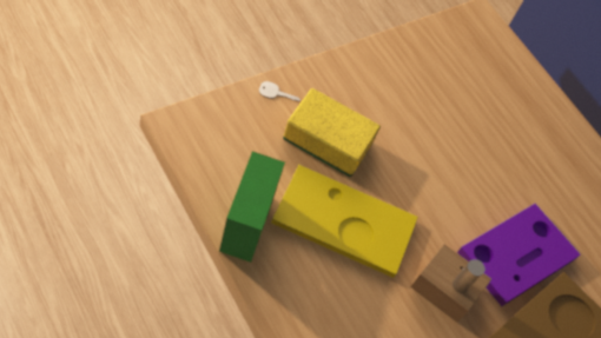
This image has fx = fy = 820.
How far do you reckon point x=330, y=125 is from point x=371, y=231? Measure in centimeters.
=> 14.1 centimetres.
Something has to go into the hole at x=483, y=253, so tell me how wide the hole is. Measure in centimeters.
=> 2.5 centimetres.
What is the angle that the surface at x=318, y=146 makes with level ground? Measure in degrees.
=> 89°.
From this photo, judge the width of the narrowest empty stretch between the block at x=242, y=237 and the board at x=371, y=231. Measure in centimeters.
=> 0.6 centimetres.
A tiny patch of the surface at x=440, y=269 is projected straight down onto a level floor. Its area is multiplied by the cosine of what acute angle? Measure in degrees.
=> 0°.
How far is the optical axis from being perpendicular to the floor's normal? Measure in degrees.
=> 56°.
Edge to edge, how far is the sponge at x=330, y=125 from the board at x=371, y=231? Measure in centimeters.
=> 1.9 centimetres.
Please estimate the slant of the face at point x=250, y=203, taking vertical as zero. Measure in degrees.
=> 90°.
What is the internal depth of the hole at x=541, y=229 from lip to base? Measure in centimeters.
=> 1.1 centimetres.
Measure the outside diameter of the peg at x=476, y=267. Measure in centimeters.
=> 1.9 centimetres.
